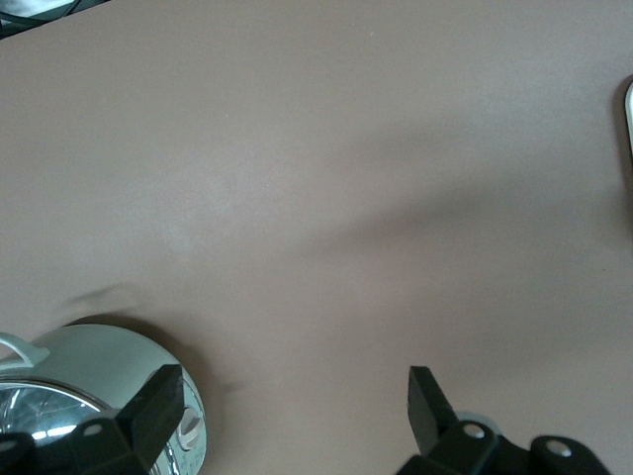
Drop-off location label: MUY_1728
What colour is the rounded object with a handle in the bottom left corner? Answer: Pale mint green
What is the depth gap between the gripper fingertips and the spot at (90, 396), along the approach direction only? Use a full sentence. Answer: In the gripper's forward direction, the gap from the tips to the spot at (90, 396) measures 16.1 cm.
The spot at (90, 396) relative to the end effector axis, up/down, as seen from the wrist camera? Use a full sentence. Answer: To bring the jaws onto the spot at (90, 396) vertically in the wrist view, the gripper should travel 8.7 cm down.
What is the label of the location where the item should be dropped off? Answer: MUY_1728
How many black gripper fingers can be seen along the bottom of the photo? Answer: There are two black gripper fingers.
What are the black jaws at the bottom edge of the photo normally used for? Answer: They are used for gripping and picking up objects.
